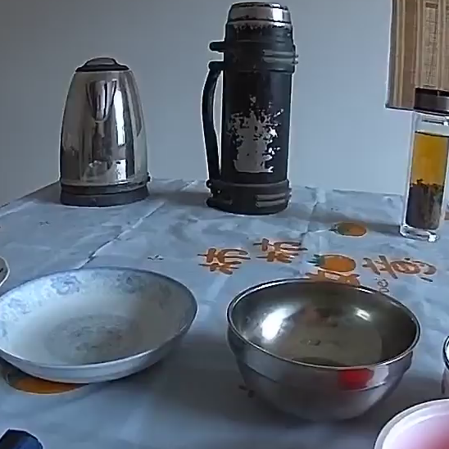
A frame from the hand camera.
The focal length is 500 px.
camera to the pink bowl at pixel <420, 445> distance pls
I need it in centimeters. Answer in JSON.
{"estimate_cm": 25.3}
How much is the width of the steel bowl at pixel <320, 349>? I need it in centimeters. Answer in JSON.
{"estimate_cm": 11.6}
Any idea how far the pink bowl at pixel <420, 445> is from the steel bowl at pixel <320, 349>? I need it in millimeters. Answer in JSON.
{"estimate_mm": 112}
